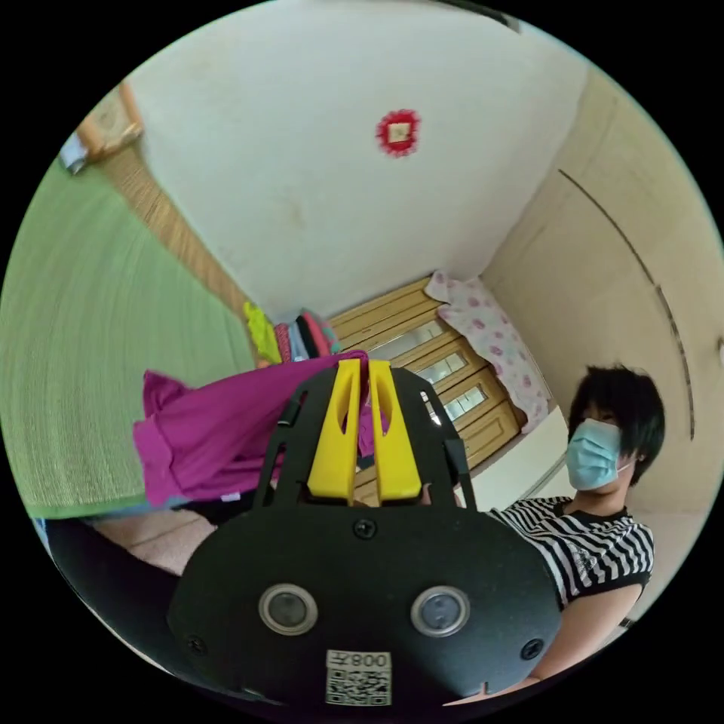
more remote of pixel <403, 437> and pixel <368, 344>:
Pixel <368, 344>
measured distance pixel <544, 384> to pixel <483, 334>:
3.9ft
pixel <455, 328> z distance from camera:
8.2ft
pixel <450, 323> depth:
8.2ft
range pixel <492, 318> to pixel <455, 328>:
2.3ft
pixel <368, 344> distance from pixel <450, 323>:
3.5ft
